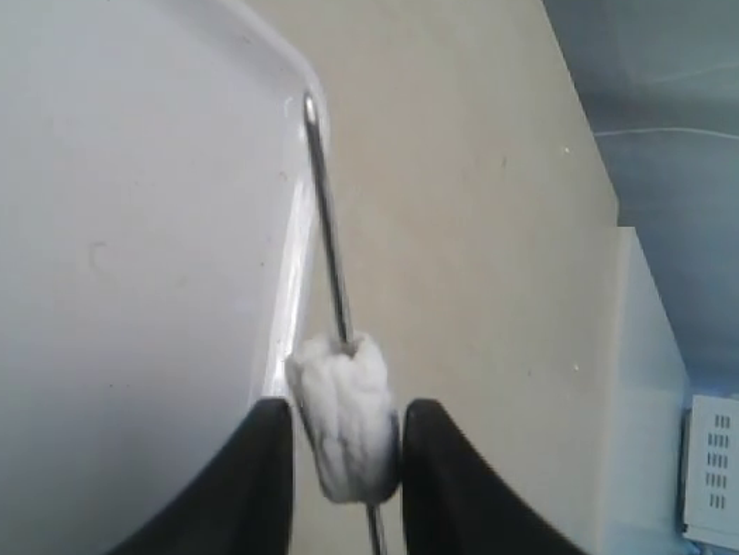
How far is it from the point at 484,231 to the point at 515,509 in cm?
42.1

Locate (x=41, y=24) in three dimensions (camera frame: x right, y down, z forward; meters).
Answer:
(-0.088, -0.068, 0.184)

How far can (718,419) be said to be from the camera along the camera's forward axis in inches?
57.51

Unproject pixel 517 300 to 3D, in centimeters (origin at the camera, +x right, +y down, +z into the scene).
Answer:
(11.9, 1.9, 56.5)

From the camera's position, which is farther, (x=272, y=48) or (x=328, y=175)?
(x=328, y=175)

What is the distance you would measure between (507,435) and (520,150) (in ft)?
0.745

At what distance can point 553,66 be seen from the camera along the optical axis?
652 millimetres

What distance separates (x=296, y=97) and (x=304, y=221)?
0.167ft

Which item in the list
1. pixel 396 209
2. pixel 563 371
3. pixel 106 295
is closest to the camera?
pixel 106 295

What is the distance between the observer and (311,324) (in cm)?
30.4

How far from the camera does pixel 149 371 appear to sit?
21.9 cm

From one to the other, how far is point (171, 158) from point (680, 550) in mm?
1611

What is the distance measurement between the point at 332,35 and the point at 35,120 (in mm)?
168

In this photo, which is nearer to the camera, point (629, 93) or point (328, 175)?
point (328, 175)

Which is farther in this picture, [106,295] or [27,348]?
[106,295]

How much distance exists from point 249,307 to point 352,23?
15.7 cm

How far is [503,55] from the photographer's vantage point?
526mm

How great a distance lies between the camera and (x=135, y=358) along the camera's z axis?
0.214 metres

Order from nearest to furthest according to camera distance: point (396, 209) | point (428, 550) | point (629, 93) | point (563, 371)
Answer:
point (428, 550) < point (396, 209) < point (563, 371) < point (629, 93)

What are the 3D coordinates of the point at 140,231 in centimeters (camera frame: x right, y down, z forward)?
(-7.2, -1.4, 21.5)

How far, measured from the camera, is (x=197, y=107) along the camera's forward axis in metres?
0.237

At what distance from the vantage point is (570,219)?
0.713 m

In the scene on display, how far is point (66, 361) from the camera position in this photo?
0.631 ft
